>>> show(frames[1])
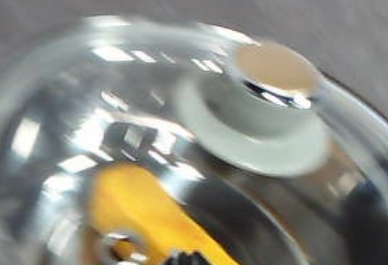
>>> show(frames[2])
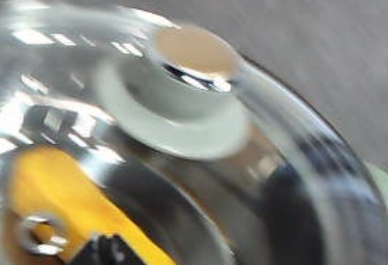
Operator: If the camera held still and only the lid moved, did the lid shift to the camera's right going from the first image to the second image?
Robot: no
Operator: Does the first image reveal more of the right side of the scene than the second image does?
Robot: no
